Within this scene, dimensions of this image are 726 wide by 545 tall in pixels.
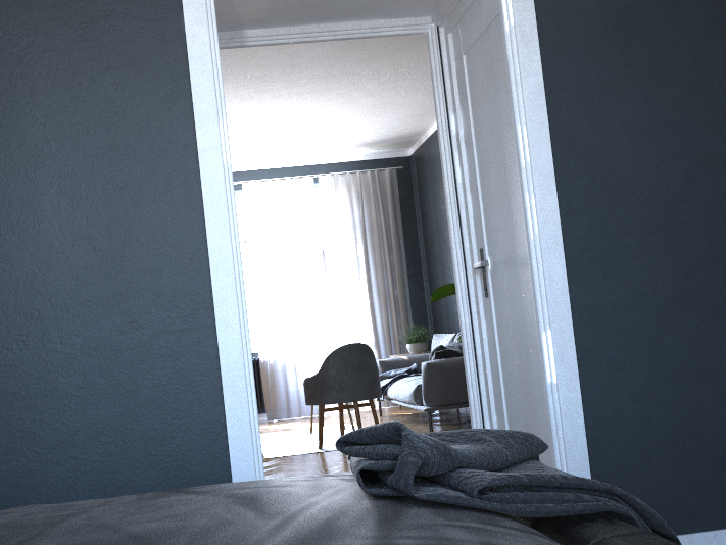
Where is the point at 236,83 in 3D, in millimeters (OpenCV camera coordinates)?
(-1026, -1530, 7331)

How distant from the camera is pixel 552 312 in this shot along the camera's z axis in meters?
3.05

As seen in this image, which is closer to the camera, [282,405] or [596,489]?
[596,489]

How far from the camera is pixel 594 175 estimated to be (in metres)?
3.15

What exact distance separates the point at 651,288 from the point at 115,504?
85.1 inches

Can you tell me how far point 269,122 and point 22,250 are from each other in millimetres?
6102

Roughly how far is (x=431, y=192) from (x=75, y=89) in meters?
7.48

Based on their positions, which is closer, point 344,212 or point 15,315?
point 15,315

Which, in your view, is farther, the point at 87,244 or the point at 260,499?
the point at 87,244

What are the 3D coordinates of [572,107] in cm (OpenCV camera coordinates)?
(71, -56, 316)

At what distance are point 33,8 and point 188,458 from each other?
1536 millimetres

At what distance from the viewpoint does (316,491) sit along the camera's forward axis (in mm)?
1431

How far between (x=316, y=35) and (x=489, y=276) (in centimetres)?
130

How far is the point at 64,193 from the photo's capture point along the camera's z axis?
113 inches

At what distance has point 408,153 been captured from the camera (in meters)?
11.0

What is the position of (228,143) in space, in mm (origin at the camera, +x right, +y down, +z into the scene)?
(-442, -422, 2958)

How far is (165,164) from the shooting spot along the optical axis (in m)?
2.92

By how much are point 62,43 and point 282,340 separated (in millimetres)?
7645

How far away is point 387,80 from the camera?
7.81 m

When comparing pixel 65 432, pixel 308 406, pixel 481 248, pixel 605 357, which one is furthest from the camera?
pixel 308 406

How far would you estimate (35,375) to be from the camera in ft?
9.17

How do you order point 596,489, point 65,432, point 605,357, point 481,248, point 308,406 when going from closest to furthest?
point 596,489, point 65,432, point 605,357, point 481,248, point 308,406

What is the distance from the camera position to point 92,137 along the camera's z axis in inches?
114
